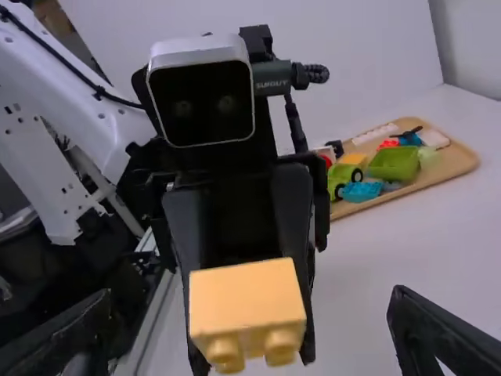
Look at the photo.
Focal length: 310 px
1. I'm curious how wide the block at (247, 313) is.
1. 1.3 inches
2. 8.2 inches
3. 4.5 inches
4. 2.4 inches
1
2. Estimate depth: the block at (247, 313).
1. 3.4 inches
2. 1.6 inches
1
